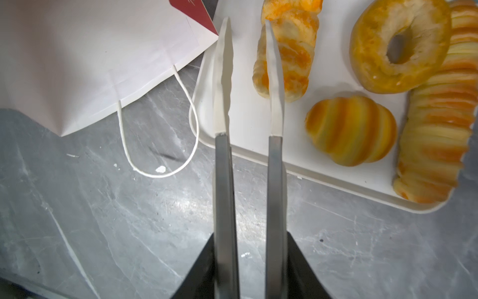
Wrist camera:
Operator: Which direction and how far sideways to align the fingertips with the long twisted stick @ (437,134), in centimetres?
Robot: 18.8 cm right.
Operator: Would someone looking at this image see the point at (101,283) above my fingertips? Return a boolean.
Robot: False.
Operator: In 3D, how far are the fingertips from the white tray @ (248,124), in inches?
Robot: 5.3 in.
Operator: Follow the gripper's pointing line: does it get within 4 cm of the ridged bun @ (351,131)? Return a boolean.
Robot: False
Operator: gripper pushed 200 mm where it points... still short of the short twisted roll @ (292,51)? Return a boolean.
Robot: False
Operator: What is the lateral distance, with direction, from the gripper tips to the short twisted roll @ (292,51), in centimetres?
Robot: 4.2 cm right.
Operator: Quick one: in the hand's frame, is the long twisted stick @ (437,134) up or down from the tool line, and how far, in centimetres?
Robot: 2.1 cm up.
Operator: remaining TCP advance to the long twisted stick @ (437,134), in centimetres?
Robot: 8.8 cm.
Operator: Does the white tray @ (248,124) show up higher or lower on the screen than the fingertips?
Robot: Higher.
